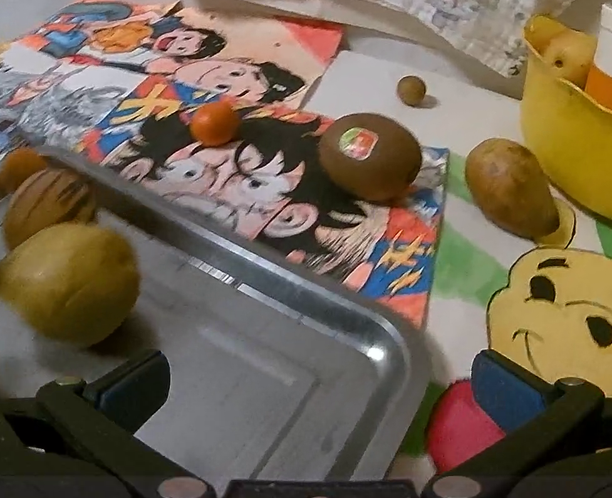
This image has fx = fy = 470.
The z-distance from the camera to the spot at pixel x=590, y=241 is 30.0 cm.
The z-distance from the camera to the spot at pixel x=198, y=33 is 46.9 cm.
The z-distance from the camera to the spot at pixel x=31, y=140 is 31.5 cm.
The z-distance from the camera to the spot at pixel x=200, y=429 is 18.6 cm.
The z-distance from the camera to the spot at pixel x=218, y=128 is 31.6 cm.
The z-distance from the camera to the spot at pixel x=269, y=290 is 23.6 cm.
